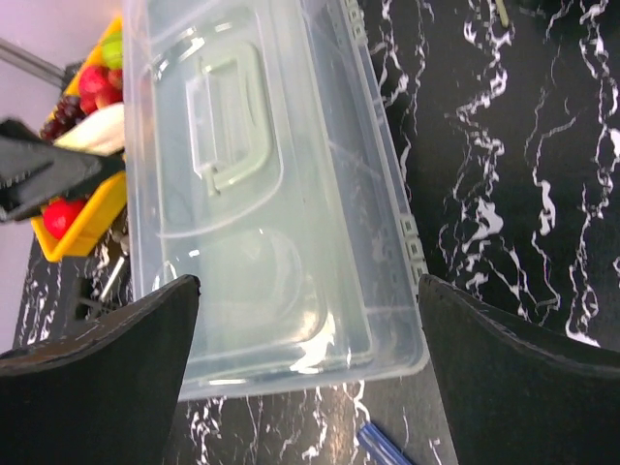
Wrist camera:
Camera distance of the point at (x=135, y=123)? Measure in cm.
around 34.3 centimeters
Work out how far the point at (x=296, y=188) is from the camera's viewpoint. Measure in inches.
around 9.6 inches
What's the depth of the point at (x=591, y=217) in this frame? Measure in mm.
around 348 millimeters
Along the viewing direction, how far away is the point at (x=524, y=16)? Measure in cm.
around 40.5 centimeters
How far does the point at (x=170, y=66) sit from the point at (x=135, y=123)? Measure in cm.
around 6.1 centimeters
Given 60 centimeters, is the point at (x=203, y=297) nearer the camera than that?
yep
